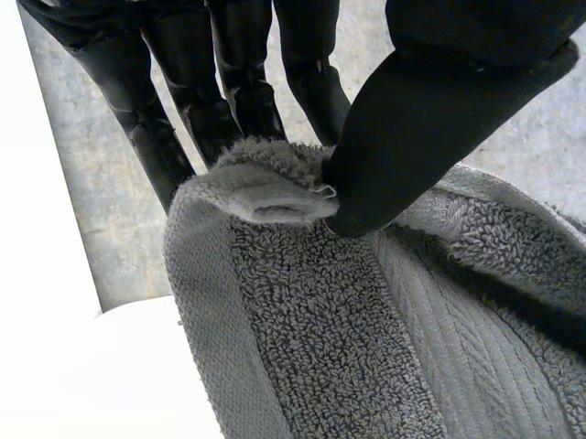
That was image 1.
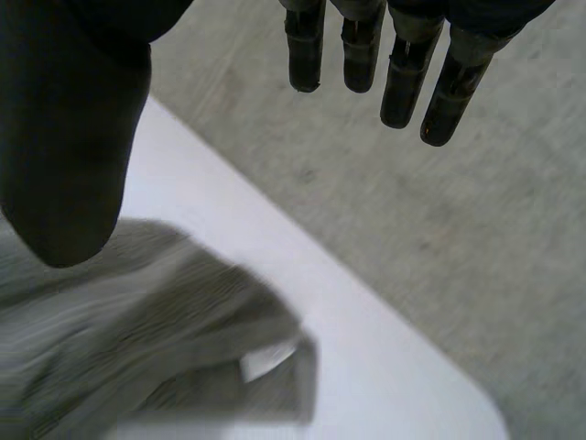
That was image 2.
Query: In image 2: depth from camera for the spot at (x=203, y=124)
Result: The spot at (x=203, y=124) sits about 59.5 centimetres away.
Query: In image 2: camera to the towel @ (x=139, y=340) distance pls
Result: Maybe 24.7 centimetres.
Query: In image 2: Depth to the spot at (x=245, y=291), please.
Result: 37.6 centimetres from the camera.
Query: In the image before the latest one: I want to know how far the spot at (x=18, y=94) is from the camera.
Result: Looks like 50.5 centimetres.
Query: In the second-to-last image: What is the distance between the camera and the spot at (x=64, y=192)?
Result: Approximately 57.6 centimetres.
